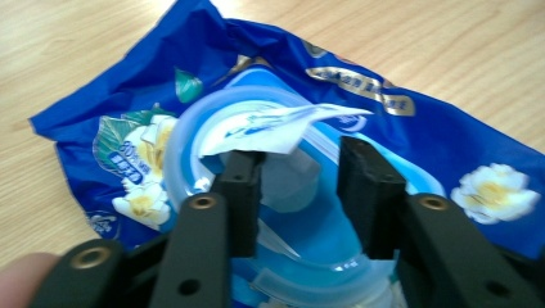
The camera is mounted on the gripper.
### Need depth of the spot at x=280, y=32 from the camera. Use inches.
~5.7 in

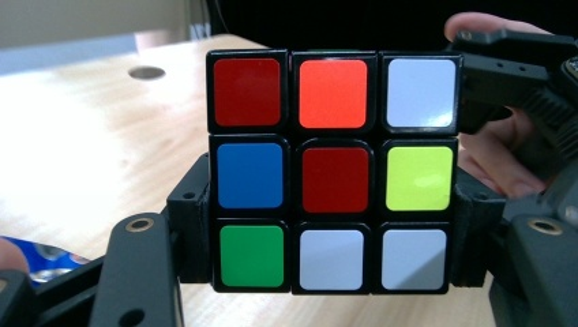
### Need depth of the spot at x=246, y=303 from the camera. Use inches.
~7.2 in

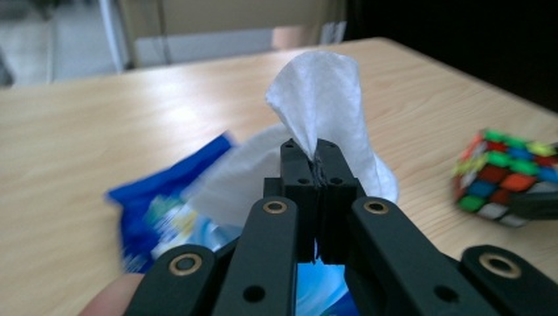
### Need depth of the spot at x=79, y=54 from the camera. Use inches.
~78.3 in

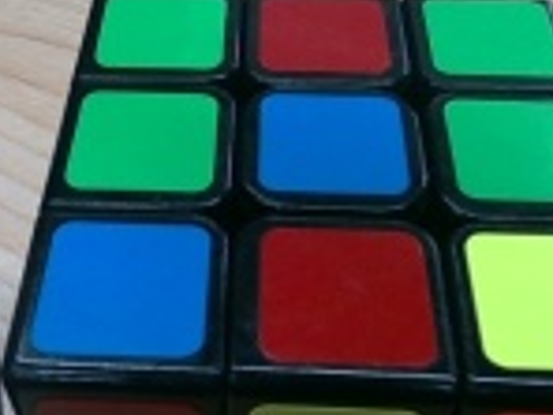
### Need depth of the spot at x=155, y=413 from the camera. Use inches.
~2.4 in

